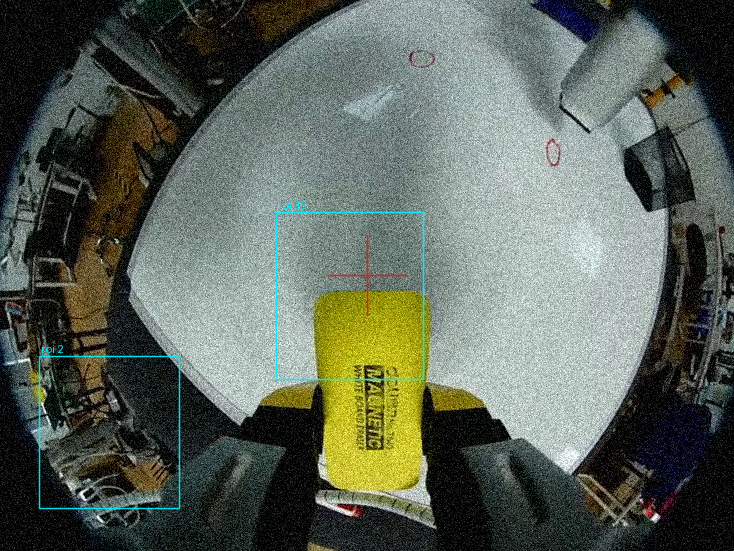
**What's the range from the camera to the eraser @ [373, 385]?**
96 millimeters.

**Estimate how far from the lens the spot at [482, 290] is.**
157 millimeters.

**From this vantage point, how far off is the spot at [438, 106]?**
159 millimeters.

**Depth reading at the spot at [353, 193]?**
160 millimeters.

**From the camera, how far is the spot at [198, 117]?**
169 millimeters.

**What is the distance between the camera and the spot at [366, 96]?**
161 millimeters.

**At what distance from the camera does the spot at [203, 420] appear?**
166 millimeters.

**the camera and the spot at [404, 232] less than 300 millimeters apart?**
Yep.

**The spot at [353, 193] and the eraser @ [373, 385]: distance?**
124 millimeters.

